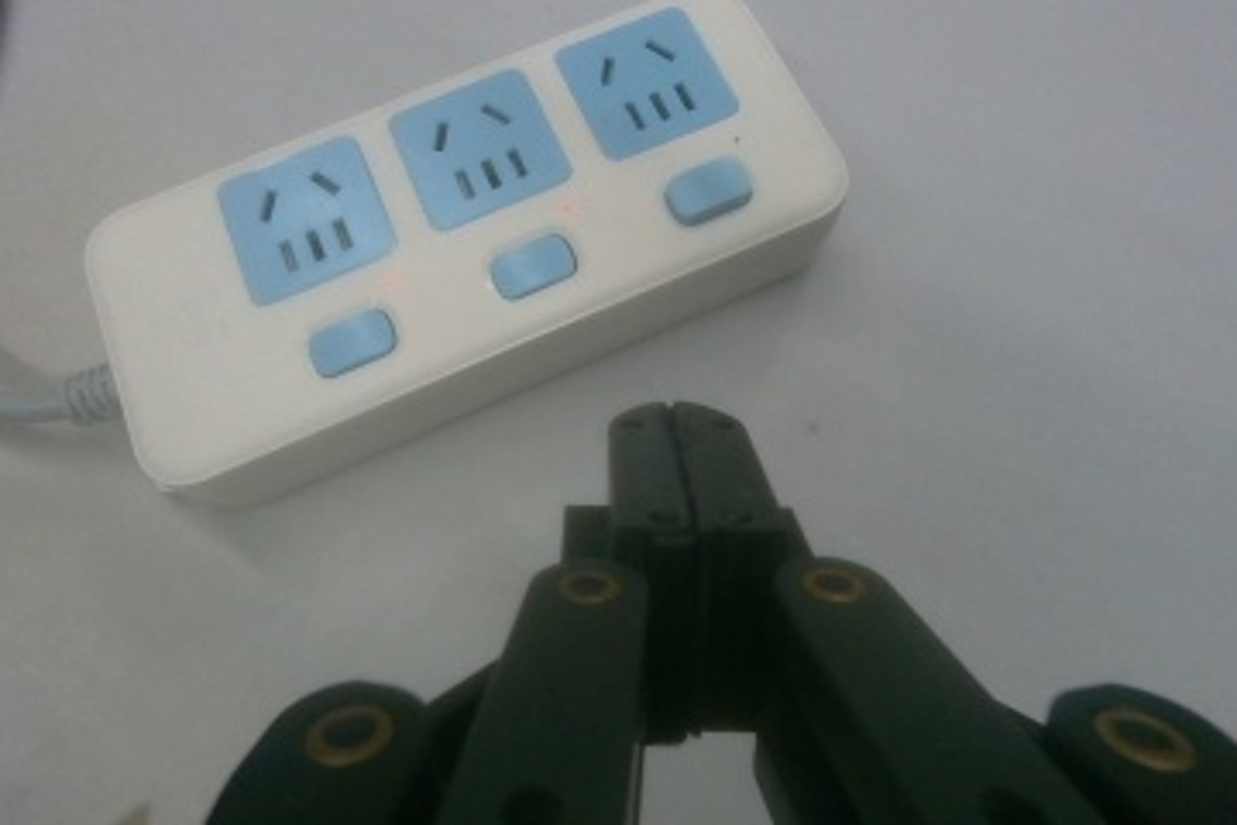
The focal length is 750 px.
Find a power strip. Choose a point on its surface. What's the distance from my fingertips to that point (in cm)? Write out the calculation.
Where the fingertips would meet: at (662, 455), depth ≈ 11.2 cm
Power strip: at (469, 242), depth ≈ 16.4 cm
Ahead = object depth - fingertip depth = 16.4 - 11.2 = 5.2 cm
Right of the fingertips ≈ -3.8 cm
Down from the fingertips ≈ -4.4 cm
Distance = √(ahead² + right² + down²) = √(5.2² + (-3.8)² + (-4.4)²) = 7.8 cm
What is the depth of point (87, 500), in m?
0.181
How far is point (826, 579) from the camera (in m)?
0.074
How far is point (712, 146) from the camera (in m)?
0.169
